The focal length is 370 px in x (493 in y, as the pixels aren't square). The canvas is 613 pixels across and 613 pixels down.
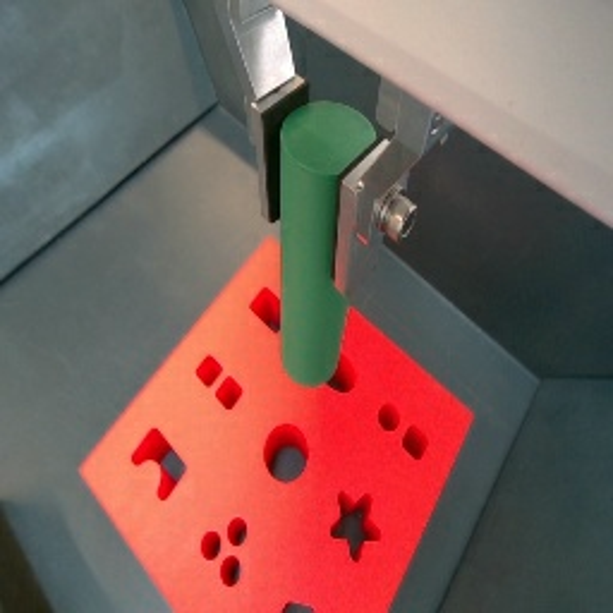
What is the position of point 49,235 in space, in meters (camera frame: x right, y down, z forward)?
(-0.297, -0.063, 0.439)

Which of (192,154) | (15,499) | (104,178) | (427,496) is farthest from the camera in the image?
(192,154)

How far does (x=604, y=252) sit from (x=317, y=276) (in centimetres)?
26.9

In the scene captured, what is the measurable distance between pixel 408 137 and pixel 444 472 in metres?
0.25

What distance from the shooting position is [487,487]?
337 mm

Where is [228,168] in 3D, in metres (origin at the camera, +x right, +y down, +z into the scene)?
(-0.093, -0.136, 0.490)

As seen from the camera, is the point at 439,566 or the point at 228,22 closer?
the point at 228,22

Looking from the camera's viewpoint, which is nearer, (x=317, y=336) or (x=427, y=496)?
(x=317, y=336)

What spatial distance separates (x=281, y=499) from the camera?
0.29 meters

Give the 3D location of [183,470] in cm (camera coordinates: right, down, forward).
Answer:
(-10.6, 11.2, 33.8)

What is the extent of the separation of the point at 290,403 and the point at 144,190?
11.98 inches

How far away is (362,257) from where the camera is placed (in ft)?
0.43

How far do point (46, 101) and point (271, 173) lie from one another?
43.4cm

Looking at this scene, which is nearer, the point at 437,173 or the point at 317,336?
the point at 317,336

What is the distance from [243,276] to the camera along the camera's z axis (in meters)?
0.36

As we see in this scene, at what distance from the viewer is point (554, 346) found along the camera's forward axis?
13.75 inches

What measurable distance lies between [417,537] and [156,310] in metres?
0.30

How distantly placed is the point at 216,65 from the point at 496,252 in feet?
1.32

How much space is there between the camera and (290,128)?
0.419 feet

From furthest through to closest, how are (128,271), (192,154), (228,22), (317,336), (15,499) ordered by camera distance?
(192,154) > (128,271) > (15,499) > (317,336) > (228,22)

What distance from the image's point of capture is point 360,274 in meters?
0.14

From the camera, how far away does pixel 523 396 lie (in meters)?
0.37

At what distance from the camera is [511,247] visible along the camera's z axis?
1.113ft
